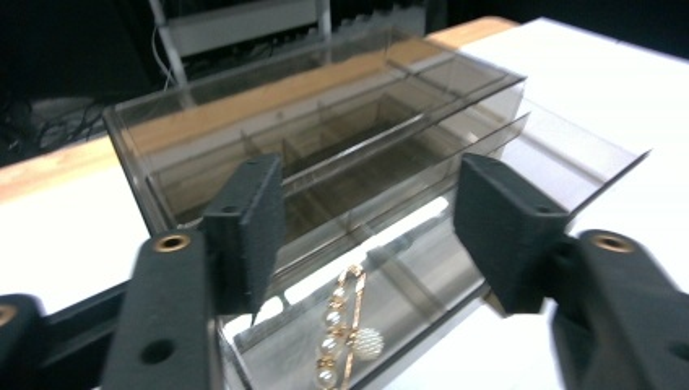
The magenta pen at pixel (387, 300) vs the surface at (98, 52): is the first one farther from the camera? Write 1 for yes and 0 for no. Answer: I can't tell, because I don't see any magenta pen.
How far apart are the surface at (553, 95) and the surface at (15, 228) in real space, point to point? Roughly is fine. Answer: Approximately 55 cm
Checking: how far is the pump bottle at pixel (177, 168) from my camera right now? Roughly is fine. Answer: I don't see any pump bottle in this image.
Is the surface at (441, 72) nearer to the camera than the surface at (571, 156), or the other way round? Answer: The surface at (571, 156)
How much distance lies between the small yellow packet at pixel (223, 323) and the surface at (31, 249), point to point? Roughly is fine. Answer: I'd need a view that shows the small yellow packet, and this one doesn't.
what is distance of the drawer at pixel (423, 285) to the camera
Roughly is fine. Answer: Approximately 24 cm
